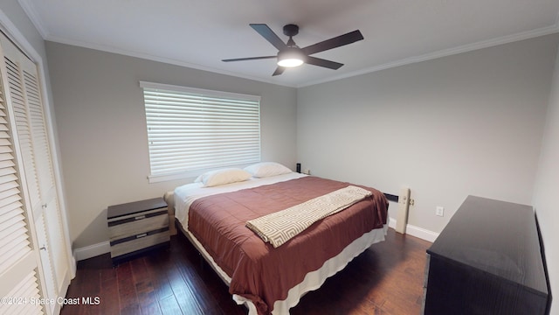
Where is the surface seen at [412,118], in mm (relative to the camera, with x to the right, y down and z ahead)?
(1804, -526, 2812)

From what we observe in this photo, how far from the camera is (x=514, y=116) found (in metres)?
2.14

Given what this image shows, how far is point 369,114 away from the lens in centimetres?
323

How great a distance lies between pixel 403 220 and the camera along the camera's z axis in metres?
2.93

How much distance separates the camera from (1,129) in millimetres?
1082

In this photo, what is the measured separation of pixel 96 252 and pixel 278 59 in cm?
300

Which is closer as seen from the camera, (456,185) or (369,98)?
(456,185)

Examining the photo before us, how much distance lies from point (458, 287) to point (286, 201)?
4.77 feet

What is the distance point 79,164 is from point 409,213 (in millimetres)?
4185

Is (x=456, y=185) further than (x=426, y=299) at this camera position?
Yes

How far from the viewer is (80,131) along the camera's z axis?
90.2 inches

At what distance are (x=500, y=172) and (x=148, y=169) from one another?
13.7 ft

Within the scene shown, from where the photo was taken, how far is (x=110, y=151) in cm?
248

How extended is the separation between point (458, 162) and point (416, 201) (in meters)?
0.71

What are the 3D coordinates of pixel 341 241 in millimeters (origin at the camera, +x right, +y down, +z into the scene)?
(559, 754, 1857)

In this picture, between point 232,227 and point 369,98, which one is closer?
point 232,227

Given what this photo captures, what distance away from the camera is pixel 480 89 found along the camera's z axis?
2297mm

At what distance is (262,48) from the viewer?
2.40 meters

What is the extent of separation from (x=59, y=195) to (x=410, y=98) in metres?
4.16

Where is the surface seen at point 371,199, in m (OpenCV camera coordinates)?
(1.04, 0.47, 2.34)

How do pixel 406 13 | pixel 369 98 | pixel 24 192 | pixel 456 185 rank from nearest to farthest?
pixel 24 192
pixel 406 13
pixel 456 185
pixel 369 98

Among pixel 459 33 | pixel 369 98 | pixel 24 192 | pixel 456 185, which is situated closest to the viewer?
pixel 24 192

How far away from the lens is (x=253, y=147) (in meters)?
3.86
